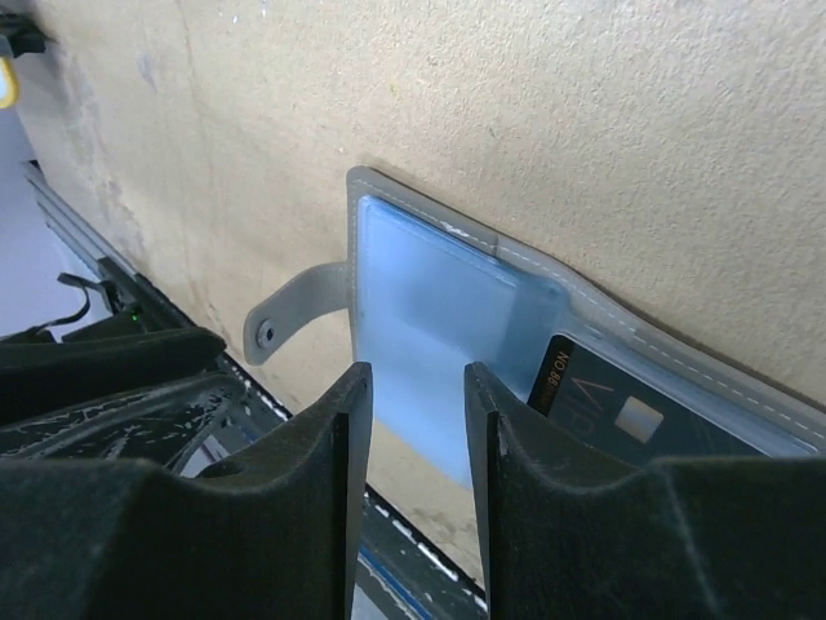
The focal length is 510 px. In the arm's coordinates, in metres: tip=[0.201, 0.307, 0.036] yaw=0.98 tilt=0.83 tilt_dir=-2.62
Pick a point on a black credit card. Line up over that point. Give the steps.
Black credit card: at (607, 407)
Spot straight below the gripper: (448, 350)
Error right in the image ≈ 0.052 m
Error up in the image ≈ 0.009 m (measured in the arm's xy plane; from this camera angle, the point appears below the landing spot)
Image right, in the arm's axes = (cos(yaw), sin(yaw)) = (cos(0.98), sin(0.98)) = (0.557, 0.830)
Image up, in the arm's axes = (-sin(yaw), cos(yaw)) = (-0.830, 0.557)
Move = error right × image right + error up × image up = 0.052 × (0.557, 0.830) + 0.009 × (-0.830, 0.557) = (0.021, 0.048) m
Target = tip + move = (0.201, 0.307) + (0.021, 0.048) = (0.222, 0.355) m
Length of the move = √(0.021² + 0.048²) = 0.052 m
Lined up before the move (within 0.02 m)? 0.052 ≥ 0.02, so no
